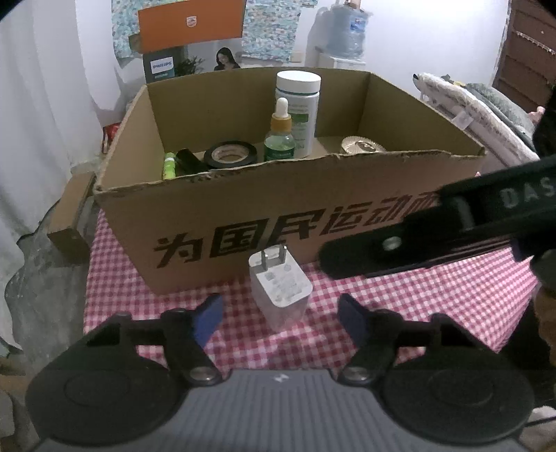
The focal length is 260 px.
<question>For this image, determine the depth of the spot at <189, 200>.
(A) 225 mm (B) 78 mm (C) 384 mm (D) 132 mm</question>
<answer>(D) 132 mm</answer>
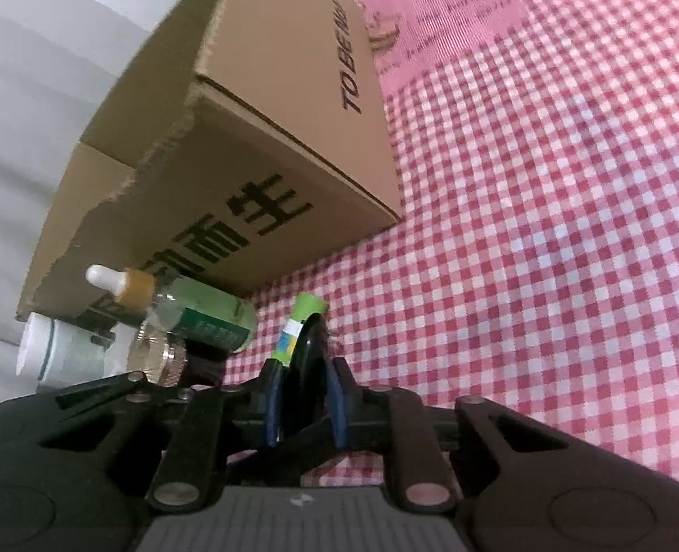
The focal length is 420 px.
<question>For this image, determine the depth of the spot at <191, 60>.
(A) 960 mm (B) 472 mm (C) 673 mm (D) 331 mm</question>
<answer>(D) 331 mm</answer>
